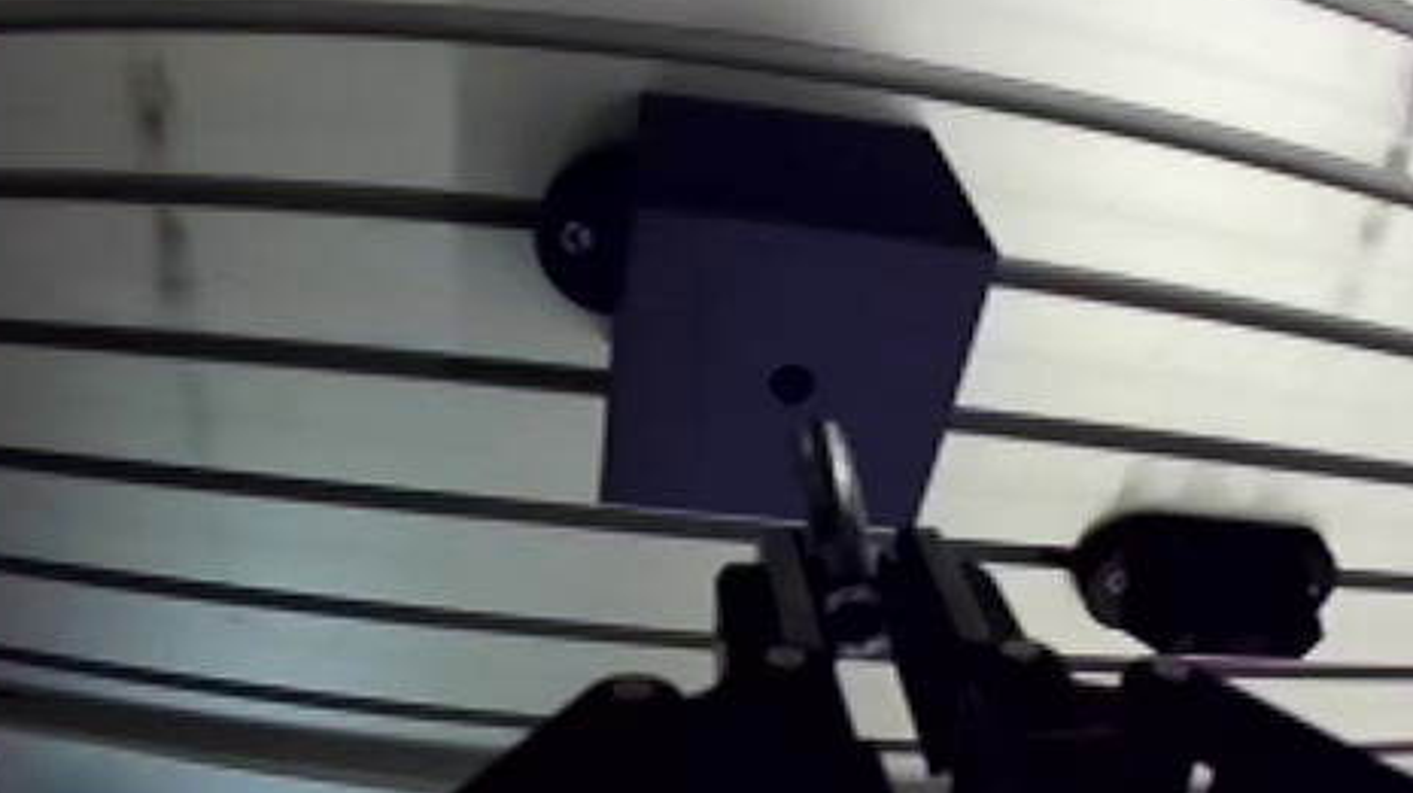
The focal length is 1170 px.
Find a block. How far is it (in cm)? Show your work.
Pixel: (776, 274)
Opposite edges: (623, 298), (970, 336)
Size in pixels = √((970 − 623)² + (336 − 298)²) = 349 px
True size ≈ 7.3 cm
Depth = focal length × true size / size in pixels = 1170 × 7.3 / 349 = 24.5 cm
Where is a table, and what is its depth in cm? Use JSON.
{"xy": [214, 290], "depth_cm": 31.1}
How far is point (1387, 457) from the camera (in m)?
0.342
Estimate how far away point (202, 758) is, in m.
0.421
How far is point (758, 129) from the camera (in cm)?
26.3
